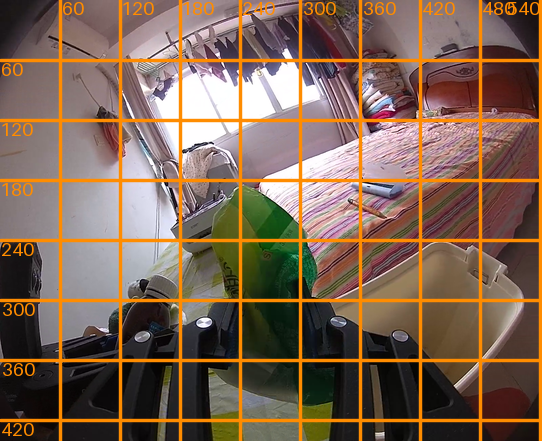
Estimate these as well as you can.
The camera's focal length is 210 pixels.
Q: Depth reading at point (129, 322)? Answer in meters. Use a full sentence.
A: The z-distance from the camera to point (129, 322) is 0.144 m.
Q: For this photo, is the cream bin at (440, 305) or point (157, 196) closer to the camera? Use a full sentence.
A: Of the cream bin at (440, 305) and point (157, 196), the one in front from the camera's view is the cream bin at (440, 305).
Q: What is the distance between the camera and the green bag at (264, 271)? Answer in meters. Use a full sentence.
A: The camera is separated from the green bag at (264, 271) by 0.102 m.
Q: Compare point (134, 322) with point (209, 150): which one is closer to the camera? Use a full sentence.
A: Between point (134, 322) and point (209, 150), the one more in the foreground is point (134, 322).
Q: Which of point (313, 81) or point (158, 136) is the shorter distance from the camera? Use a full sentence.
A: Between point (313, 81) and point (158, 136), the one more in the foreground is point (158, 136).
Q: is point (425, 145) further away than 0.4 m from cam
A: Yes
